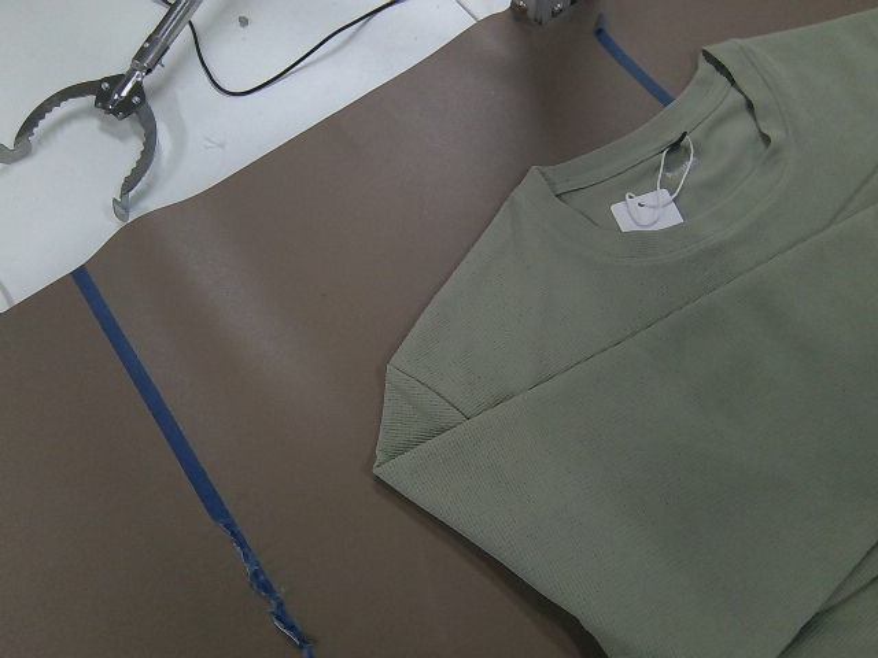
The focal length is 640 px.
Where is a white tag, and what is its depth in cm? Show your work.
Location: (666, 215)
Opposite edges: (617, 222), (675, 204)
Span in pixels = sqrt((675 - 617)^2 + (222 - 204)^2) = 61 px
Physical span ≈ 4.1 cm
Depth = focal length * physical span / span in pixels = 640 * 4.1 / 61 = 43.0 cm
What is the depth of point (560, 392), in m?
0.38
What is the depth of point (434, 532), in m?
0.35
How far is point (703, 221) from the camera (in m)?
0.42
